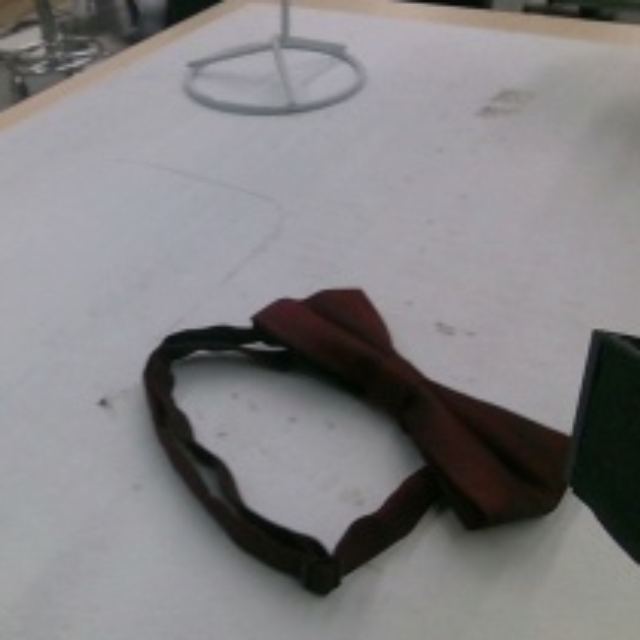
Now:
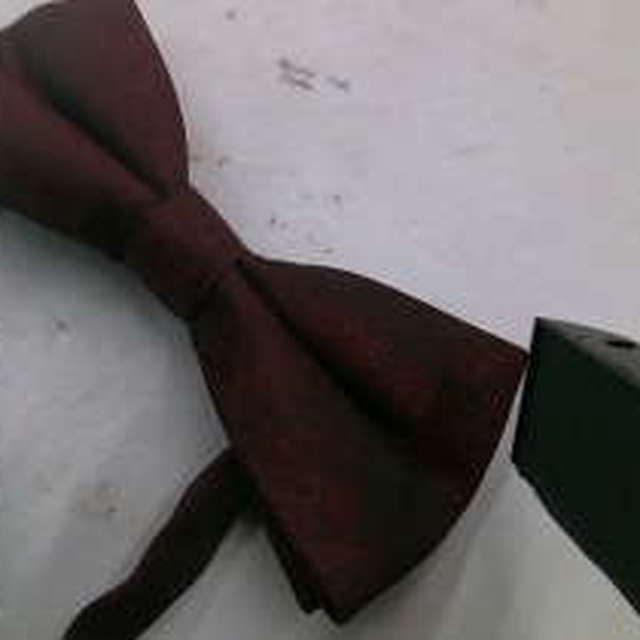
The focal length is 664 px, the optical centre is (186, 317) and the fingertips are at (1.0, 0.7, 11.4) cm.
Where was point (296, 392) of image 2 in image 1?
[458, 433]
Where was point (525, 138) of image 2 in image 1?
[576, 361]
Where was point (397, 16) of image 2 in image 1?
[498, 307]
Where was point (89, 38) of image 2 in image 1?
[346, 302]
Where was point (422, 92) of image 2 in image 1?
[515, 338]
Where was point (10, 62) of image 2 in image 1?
[313, 308]
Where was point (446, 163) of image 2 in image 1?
[530, 368]
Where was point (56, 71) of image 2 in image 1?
[334, 312]
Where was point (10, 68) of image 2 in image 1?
[313, 310]
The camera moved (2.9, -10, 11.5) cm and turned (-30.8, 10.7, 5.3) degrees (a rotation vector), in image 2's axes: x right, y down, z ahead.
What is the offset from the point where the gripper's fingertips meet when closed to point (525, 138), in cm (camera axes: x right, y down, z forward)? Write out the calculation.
Match in image 1: (576, 361)
Lens distortion: small
Without the rotation = (576, 361) rotated by (30.8, -10.7, -5.3) degrees = (445, -43)
Shift in y = -43 - 138 = -181 px
Pixels from centre = -43 - 317 = -360 px
Depth = (focal length * move down - pixels from centre * move ahead) / shift = (664 * (-10) - (-360) * 11.5) / (-181) = (-6640 - (-4140)) / (-181) = -2500 / (-181) = 13.8 cm
Right of the camera = (x - centre x) * depth / focal length = (525 - 186) * 13.8 / 664 = 7.0 cm
Down from the camera = (y - centre y) * depth / focal length = (138 - 317) * 13.8 / 664 = -3.7 cm
Offset = (right, down, depth) - fingertips = (7.0, -3.7, 13.8) - (1.0, 0.7, 11.4) = (6.0, -4.4, 2.4) cm
Between the fingers? no
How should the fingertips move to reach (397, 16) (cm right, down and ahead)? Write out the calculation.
Match in image 1: (498, 307)
Lens distortion: small
Without the rotation = (498, 307) rotated by (30.8, -10.7, -5.3) degrees = (375, -106)
Shift in y = -106 - 16 = -122 px
Pixels from centre = -106 - 317 = -423 px
Depth = (focal length * move down - pixels from centre * move ahead) / shift = (664 * (-10) - (-423) * 11.5) / (-122) = (-6640 - (-4864.5)) / (-122) = -1775.5 / (-122) = 14.6 cm
Right of the camera = (x - centre x) * depth / focal length = (397 - 186) * 14.6 / 664 = 4.6 cm
Down from the camera = (y - centre y) * depth / focal length = (16 - 317) * 14.6 / 664 = -6.6 cm
Offset = (right, down, depth) - fingertips = (4.6, -6.6, 14.6) - (1.0, 0.7, 11.4) = (3.6, -7.3, 3.2) cm
Between the fingers? no
